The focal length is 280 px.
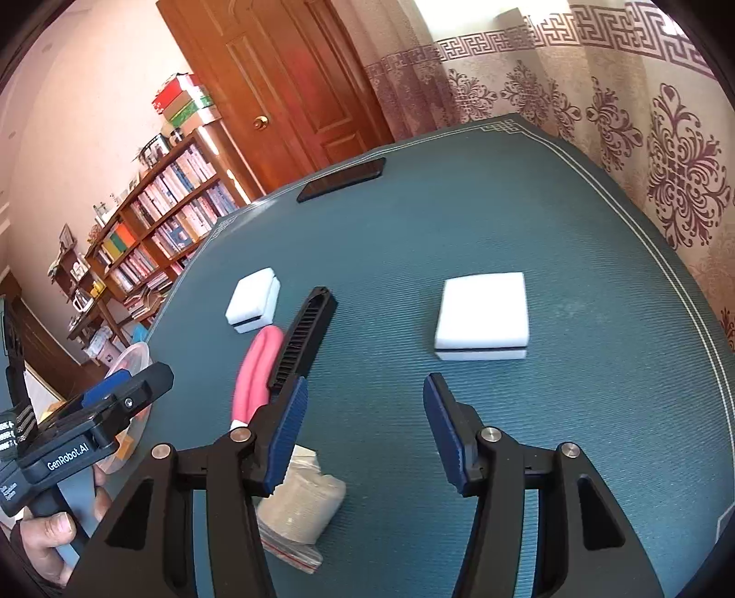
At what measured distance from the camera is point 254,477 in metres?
0.06

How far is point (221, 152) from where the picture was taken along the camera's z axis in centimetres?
108.3

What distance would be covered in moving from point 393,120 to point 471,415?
0.94 m

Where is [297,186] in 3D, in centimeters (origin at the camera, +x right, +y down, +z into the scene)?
(-14.0, -26.1, 55.8)

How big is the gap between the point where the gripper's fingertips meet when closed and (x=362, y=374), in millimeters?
65

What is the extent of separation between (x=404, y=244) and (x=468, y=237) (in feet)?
0.21

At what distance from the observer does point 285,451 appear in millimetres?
79

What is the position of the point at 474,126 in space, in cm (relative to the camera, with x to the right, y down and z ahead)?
(21.7, -34.9, 43.4)

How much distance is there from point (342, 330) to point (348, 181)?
302mm

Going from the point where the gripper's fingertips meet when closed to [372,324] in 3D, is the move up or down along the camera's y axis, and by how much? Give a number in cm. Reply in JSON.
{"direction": "up", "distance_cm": 2.3}

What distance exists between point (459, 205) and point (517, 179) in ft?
0.29

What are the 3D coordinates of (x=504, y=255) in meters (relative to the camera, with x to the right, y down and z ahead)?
(0.116, -0.042, 0.208)

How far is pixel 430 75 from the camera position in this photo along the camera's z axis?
1.765 ft

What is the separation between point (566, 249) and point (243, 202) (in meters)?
1.36

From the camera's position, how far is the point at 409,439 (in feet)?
0.49

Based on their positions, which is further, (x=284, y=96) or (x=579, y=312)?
(x=284, y=96)

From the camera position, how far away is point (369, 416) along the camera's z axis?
0.17m

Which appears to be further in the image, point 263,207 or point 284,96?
point 284,96

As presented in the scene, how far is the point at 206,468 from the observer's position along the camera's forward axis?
0.06m

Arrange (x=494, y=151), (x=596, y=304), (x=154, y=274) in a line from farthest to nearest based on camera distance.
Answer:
(x=154, y=274) → (x=494, y=151) → (x=596, y=304)

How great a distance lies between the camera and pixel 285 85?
96.7 cm

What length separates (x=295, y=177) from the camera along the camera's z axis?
1307mm

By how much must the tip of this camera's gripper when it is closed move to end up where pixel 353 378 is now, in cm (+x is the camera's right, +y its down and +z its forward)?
(-0.8, 1.4, 6.5)

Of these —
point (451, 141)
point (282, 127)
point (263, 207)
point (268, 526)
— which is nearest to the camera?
point (268, 526)

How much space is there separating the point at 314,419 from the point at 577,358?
0.18 m

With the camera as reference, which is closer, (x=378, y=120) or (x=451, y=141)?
(x=451, y=141)

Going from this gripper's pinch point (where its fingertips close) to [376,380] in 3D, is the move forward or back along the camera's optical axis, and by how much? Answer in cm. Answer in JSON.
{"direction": "forward", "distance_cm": 5.7}
